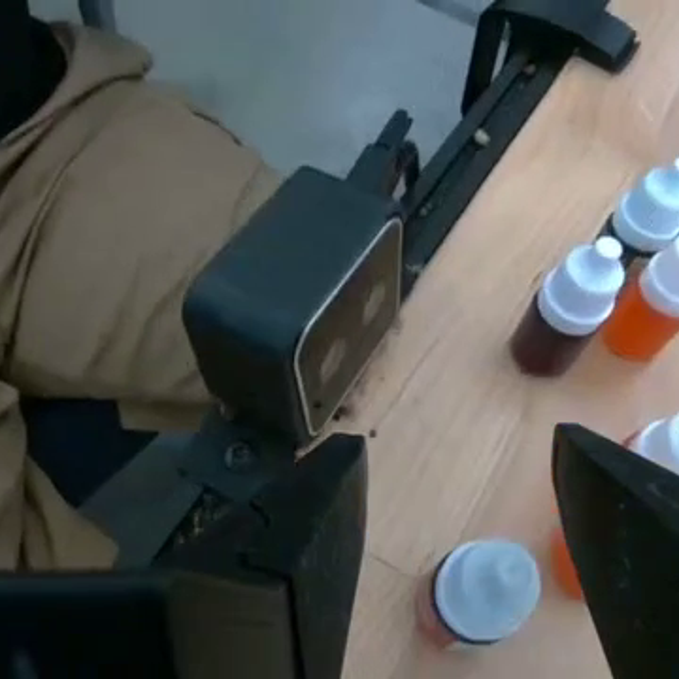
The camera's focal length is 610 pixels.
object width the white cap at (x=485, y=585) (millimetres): 19
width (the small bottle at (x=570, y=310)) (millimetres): 17
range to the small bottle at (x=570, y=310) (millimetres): 145
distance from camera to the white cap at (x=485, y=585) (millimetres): 105
